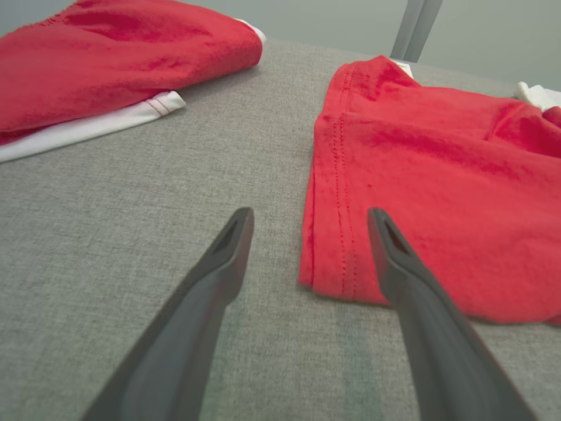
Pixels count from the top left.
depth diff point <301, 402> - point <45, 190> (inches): -1.7
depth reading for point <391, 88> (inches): 8.4
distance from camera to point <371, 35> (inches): 22.7
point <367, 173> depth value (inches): 6.2
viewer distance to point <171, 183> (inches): 5.9
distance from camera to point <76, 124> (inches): 6.4
